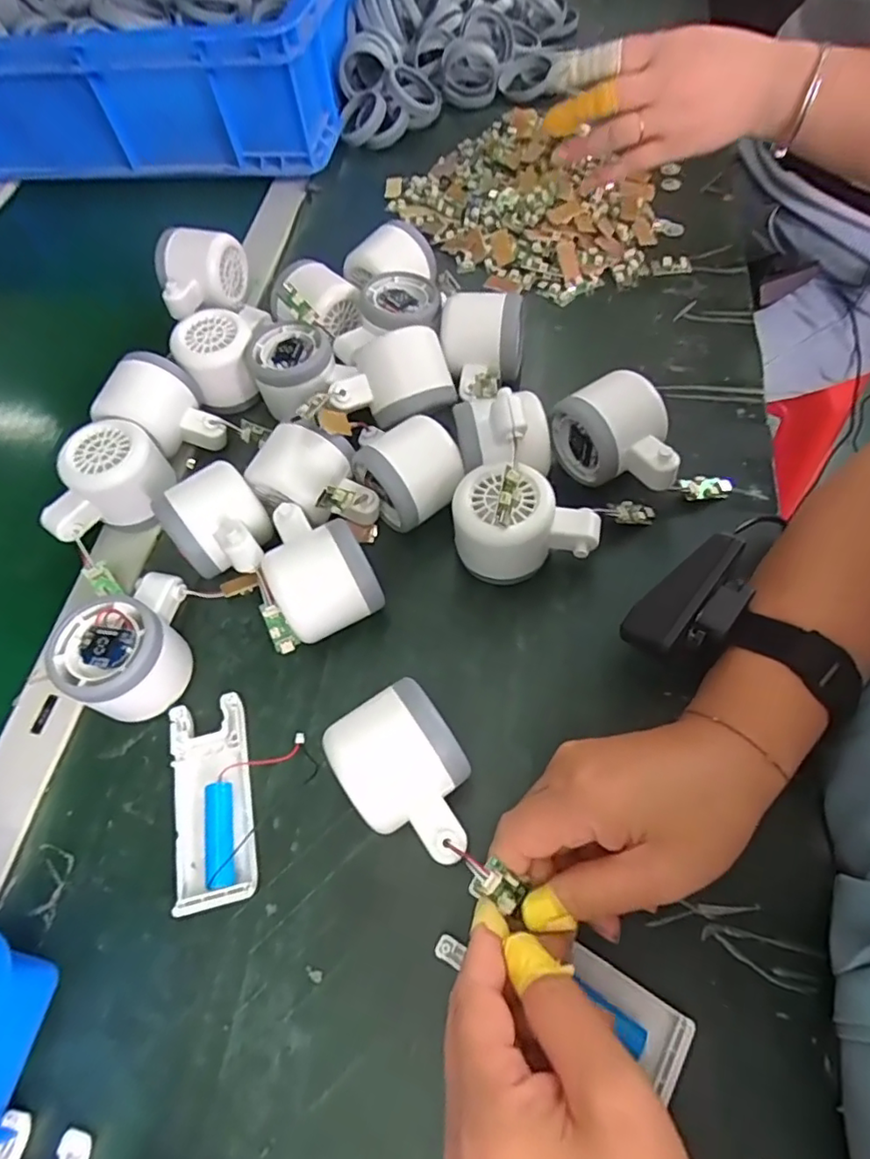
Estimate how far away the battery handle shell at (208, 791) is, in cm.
31.4
